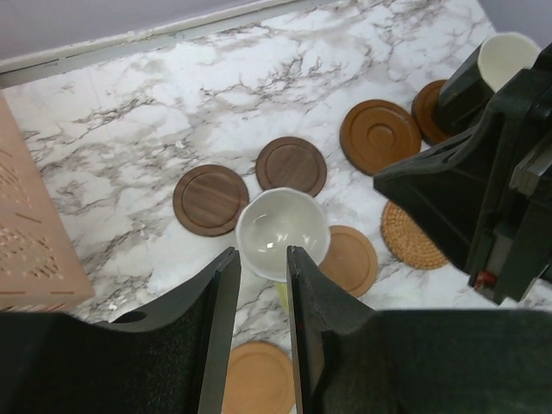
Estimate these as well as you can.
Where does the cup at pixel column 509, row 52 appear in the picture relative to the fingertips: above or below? Above.
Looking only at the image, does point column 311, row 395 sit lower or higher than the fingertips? Lower.
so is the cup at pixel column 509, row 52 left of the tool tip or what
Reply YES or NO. NO.
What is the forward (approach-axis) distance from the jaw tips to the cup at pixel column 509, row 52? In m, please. Around 0.294 metres.
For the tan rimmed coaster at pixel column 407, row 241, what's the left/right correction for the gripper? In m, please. 0.168 metres right.
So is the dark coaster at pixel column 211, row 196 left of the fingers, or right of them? Left.
